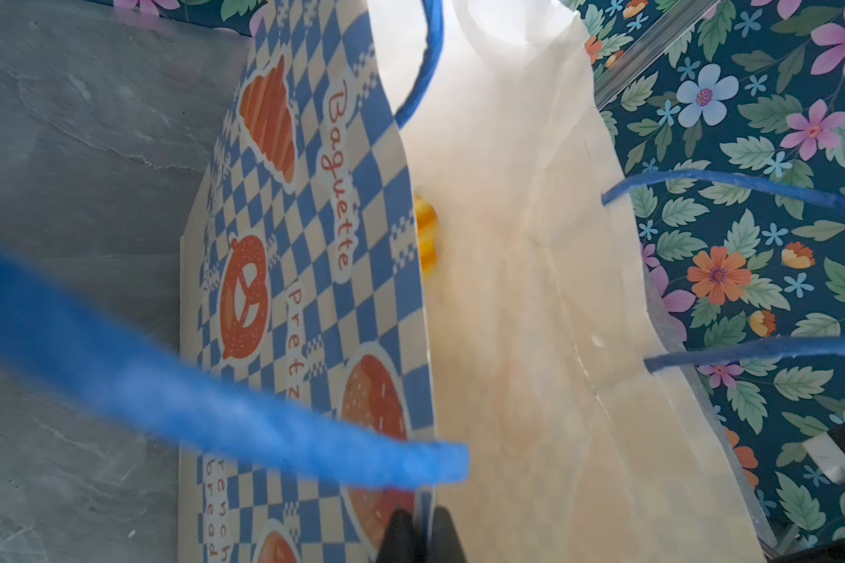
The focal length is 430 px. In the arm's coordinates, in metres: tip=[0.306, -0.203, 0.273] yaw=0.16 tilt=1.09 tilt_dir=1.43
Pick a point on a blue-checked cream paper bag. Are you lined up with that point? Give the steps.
Blue-checked cream paper bag: pixel (278, 558)
Spot straight below the gripper: (422, 534)
Error right in the picture ~ -0.013 m
Error up in the picture ~ -0.003 m
Picture right, in the arm's axes = (cos(yaw), sin(yaw)) = (cos(0.16), sin(0.16)) = (0.987, 0.159)
Picture up, in the arm's axes = (-sin(yaw), cos(yaw)) = (-0.159, 0.987)
Move = error right * picture right + error up * picture up = -0.013 * (0.987, 0.159) + (-0.003) * (-0.159, 0.987) = (-0.012, -0.005) m
Goal = tip + move = (0.306, -0.203) + (-0.012, -0.005) = (0.294, -0.208) m
Distance to move = sqrt((-0.012)**2 + (-0.005)**2) = 0.013 m
Lined up (within 0.02 m)? 0.013 < 0.02, so yes
